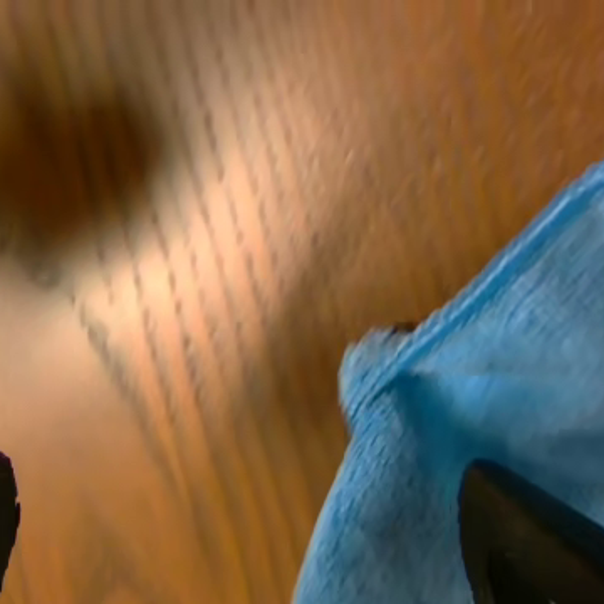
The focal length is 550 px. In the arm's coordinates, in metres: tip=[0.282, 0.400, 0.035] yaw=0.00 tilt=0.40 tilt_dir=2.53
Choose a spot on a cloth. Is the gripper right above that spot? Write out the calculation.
Cloth: pixel (584, 374)
Where the gripper would land: (294, 401)
Error right in the image: about 0.060 m
Error up in the image: about 0.017 m
Image right, in the arm's axes = (cos(yaw), sin(yaw)) = (cos(0.00), sin(0.00)) = (1.000, 0.000)
Image up, in the arm's axes = (-sin(yaw), cos(yaw)) = (0.000, 1.000)
Move = error right * image right + error up * image up = 0.060 * (1.000, 0.000) + 0.017 * (0.000, 1.000) = (0.060, 0.017) m
New position = tip + move = (0.282, 0.400) + (0.060, 0.017) = (0.342, 0.417) m
Length of the move = sqrt(0.060^2 + 0.017^2) = 0.062 m
Lined up (within 0.02 m)? 0.062 >= 0.02, so no
